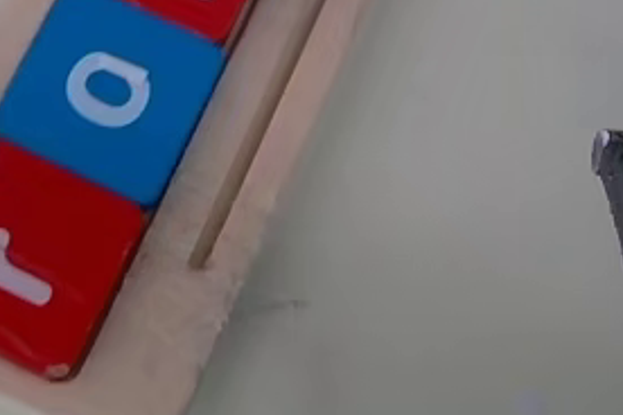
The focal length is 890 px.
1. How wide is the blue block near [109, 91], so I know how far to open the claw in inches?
1.2
